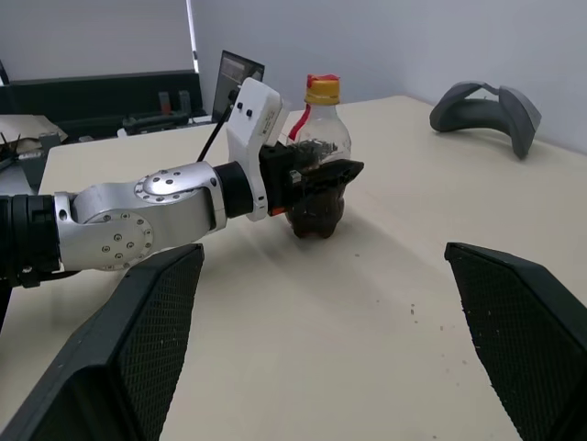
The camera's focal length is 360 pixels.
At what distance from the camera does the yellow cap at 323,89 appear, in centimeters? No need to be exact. 33 cm.
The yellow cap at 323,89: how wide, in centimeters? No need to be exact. 3 cm.
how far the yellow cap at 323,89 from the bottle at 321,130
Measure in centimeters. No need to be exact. 4 cm.
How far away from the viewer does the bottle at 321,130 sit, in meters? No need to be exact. 0.34 m.
